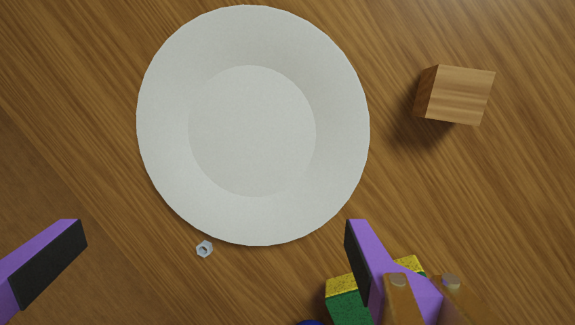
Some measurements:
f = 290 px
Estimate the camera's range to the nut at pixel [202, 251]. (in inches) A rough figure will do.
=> About 13 in.
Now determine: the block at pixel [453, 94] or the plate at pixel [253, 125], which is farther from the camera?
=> The plate is further away.
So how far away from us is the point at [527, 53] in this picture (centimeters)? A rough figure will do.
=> Roughly 25 cm from the viewpoint.
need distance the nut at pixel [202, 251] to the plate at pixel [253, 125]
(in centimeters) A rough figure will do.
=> About 16 cm, straight-line.
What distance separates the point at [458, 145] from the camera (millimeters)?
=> I'd say 275 mm.
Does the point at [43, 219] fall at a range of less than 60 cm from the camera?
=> Nope
